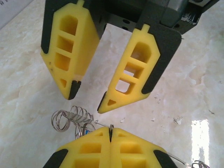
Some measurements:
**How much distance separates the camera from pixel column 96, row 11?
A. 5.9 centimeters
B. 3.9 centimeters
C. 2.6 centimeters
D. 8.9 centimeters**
D. 8.9 centimeters

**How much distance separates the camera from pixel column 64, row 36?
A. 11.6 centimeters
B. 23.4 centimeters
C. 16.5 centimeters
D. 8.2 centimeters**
D. 8.2 centimeters

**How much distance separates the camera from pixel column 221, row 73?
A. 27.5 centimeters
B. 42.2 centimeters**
A. 27.5 centimeters

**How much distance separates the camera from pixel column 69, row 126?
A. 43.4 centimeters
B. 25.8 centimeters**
B. 25.8 centimeters

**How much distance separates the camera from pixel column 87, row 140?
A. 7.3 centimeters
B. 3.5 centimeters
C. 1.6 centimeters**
A. 7.3 centimeters

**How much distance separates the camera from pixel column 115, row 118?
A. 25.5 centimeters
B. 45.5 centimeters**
A. 25.5 centimeters

